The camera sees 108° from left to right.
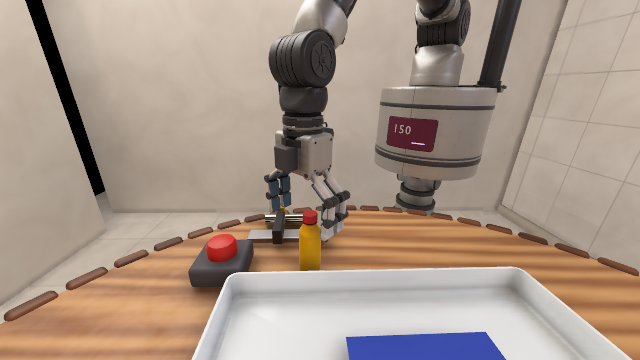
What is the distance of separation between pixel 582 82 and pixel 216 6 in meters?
2.514

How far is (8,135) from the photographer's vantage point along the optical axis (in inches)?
48.22

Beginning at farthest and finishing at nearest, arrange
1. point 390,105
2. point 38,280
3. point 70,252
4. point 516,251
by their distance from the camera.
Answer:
1. point 70,252
2. point 38,280
3. point 390,105
4. point 516,251

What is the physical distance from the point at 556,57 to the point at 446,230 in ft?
6.896

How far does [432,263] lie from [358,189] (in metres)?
1.669

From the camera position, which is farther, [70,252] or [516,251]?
[70,252]

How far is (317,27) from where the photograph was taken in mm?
305

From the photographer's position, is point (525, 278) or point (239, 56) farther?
point (239, 56)

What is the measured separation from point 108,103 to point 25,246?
1.059m

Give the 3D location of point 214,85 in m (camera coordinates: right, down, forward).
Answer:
(-0.795, -0.712, 1.762)

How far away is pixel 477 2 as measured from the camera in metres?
1.657

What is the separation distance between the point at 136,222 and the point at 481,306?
7.864 feet

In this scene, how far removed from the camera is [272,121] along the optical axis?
6.159ft

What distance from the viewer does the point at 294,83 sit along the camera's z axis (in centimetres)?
32.6

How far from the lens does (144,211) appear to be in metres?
2.100

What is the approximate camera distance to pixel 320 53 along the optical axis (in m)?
0.304

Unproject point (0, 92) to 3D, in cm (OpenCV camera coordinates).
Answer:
(-163.0, -44.6, 119.3)

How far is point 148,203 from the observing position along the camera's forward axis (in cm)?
207.5

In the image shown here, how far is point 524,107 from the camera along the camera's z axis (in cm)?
194.0

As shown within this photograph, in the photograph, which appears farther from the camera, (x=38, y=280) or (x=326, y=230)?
(x=38, y=280)

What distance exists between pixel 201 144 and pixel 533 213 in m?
2.764

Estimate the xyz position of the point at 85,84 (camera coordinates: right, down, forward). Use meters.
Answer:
(-1.721, -0.701, 1.716)

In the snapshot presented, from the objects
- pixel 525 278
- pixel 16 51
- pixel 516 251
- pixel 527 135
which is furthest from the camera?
pixel 527 135
